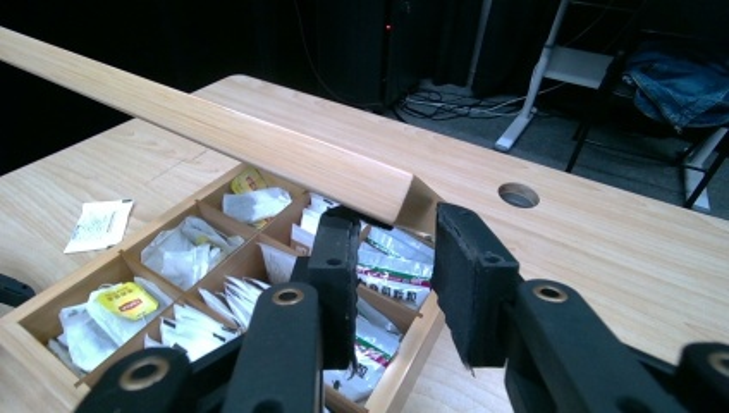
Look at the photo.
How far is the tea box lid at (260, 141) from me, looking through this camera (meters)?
It's about 0.096 m away.
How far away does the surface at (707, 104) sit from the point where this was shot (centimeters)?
About 117.8 cm.
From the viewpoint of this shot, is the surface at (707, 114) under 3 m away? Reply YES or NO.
YES
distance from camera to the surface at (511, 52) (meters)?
Maybe 2.127 m.
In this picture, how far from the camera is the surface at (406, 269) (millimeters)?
Roughly 268 mm from the viewpoint.
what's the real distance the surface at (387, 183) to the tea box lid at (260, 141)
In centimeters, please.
Straight line: 3.5 cm.
